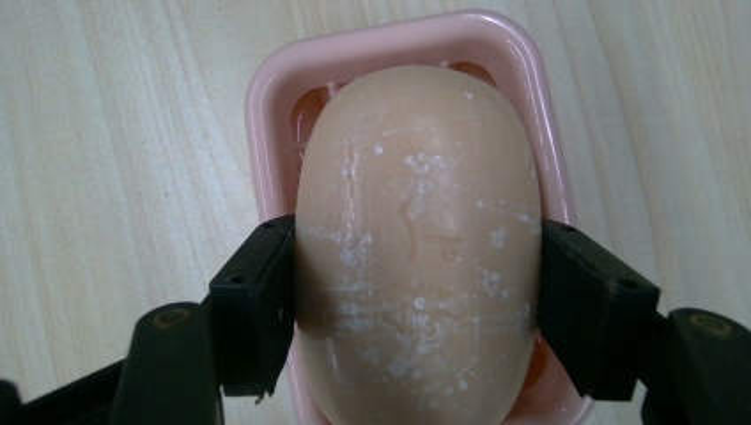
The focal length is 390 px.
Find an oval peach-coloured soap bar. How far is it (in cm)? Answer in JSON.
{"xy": [418, 254], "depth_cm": 7.0}
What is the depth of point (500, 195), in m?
0.074
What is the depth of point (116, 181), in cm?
14.3
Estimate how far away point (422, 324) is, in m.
0.069
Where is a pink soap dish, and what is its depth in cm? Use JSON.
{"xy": [473, 41], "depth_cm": 10.7}
